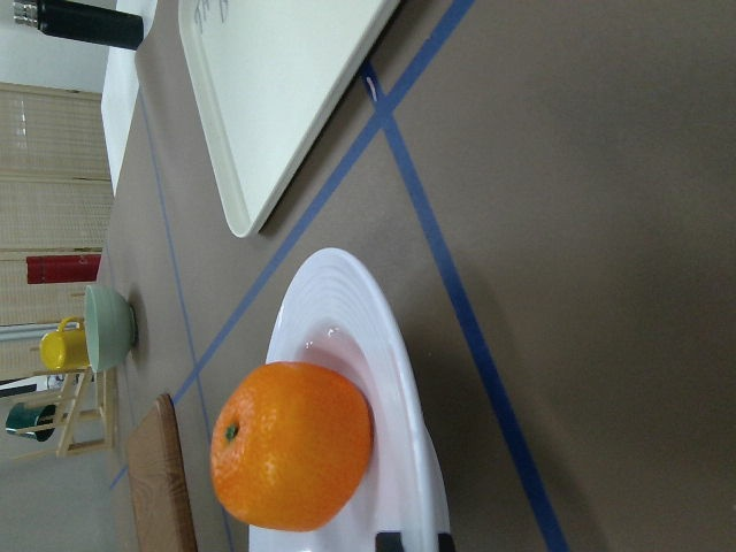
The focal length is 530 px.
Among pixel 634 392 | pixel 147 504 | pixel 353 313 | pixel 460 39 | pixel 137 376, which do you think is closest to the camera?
pixel 634 392

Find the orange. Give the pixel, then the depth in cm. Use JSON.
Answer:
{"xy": [293, 444], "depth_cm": 18.8}

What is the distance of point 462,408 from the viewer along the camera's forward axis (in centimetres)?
23.4

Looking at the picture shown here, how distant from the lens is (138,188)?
752 millimetres

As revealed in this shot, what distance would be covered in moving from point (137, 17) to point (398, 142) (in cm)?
112.6

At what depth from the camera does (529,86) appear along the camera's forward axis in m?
0.20

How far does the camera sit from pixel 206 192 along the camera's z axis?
0.51 metres

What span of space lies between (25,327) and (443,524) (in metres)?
1.34

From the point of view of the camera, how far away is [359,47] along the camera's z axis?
262 millimetres

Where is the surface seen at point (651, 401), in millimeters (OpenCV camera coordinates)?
(88, 40, 165)

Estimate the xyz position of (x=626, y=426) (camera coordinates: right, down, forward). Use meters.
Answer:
(0.083, 0.049, 0.173)

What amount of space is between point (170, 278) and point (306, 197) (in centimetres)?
36.1

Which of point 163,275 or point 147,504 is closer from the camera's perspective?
point 163,275

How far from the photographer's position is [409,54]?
9.84 inches

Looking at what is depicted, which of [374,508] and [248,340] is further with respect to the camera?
[248,340]

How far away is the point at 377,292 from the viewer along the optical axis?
0.17m

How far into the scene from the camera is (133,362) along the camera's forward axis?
86.1 centimetres

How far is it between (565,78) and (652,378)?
104 mm
